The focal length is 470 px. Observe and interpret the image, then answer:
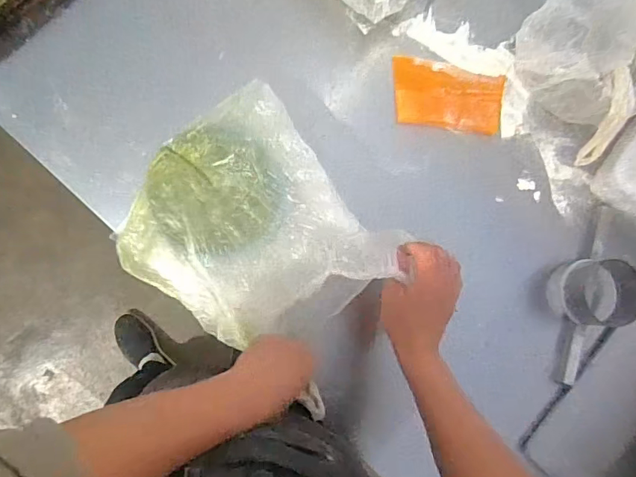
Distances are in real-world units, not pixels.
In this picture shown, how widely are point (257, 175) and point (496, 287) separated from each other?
43.0 centimetres

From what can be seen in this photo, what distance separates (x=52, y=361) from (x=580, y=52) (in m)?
1.527

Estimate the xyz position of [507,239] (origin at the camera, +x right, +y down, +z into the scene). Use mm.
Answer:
(309, 2, 769)

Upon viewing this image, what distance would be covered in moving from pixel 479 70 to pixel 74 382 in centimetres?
136.7

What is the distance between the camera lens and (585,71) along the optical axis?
2.203 ft

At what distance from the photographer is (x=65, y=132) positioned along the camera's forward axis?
68.1 centimetres

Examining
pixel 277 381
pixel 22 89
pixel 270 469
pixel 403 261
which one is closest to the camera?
pixel 270 469

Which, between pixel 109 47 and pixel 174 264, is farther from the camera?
pixel 109 47

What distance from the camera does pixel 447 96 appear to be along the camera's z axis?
0.773m

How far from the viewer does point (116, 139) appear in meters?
0.696

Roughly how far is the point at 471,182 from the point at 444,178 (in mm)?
48

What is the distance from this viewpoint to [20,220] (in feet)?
4.699

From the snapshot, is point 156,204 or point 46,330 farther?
point 46,330

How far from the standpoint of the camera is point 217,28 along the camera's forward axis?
2.444 ft

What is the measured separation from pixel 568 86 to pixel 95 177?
2.394ft

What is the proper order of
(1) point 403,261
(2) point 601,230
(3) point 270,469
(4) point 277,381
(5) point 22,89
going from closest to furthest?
1. (3) point 270,469
2. (4) point 277,381
3. (1) point 403,261
4. (5) point 22,89
5. (2) point 601,230

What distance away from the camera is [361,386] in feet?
2.516

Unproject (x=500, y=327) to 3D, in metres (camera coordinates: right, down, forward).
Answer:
(0.295, 0.144, 0.758)

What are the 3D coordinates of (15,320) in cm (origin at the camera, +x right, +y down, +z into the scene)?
(-93.4, 25.2, 142.4)

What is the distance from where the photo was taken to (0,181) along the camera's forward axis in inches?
56.13

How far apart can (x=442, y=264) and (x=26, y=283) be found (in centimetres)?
136.4

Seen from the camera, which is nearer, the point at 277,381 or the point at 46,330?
the point at 277,381

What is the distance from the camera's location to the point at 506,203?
2.541ft
